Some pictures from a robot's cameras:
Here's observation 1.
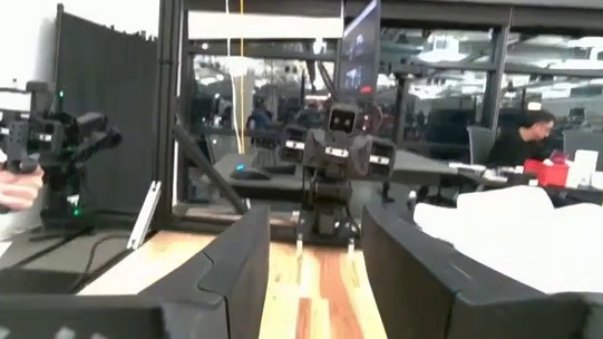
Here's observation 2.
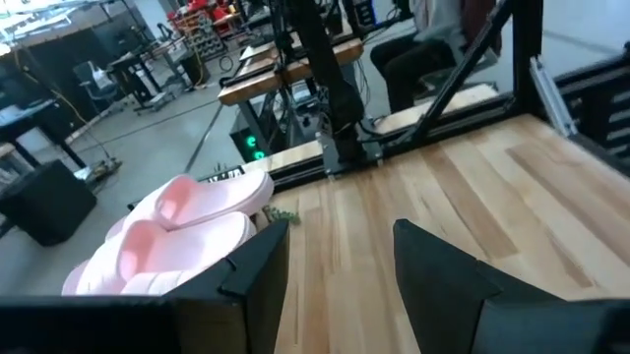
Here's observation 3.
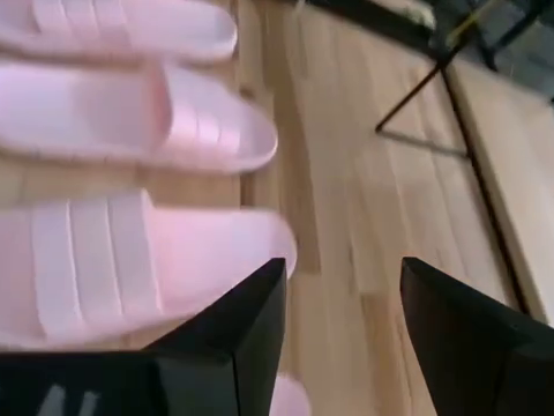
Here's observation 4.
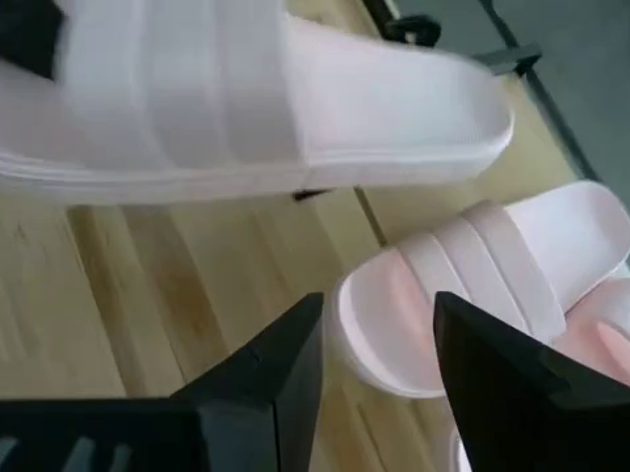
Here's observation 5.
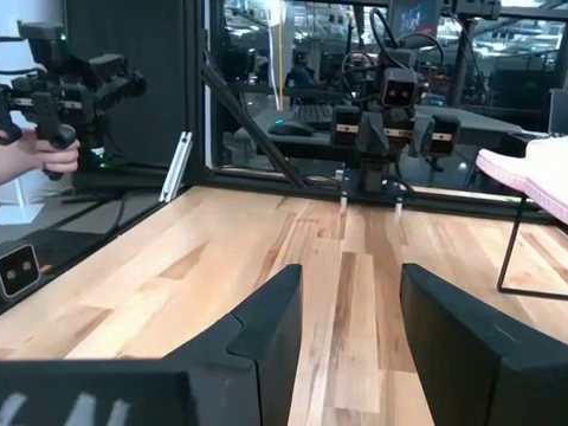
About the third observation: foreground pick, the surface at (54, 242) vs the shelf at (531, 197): surface at (54, 242)
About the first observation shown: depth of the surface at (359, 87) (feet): 4.2
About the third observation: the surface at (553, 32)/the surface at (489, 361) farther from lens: surface at (553, 32)
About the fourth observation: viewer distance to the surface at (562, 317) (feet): 0.8
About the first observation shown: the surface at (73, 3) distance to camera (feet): 8.6
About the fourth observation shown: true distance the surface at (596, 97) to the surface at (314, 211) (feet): 6.8
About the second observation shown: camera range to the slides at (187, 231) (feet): 1.3
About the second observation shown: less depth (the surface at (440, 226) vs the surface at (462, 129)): surface at (440, 226)
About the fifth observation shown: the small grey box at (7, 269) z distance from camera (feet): 1.3
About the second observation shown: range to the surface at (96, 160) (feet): 13.9
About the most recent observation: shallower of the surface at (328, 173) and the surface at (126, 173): surface at (126, 173)
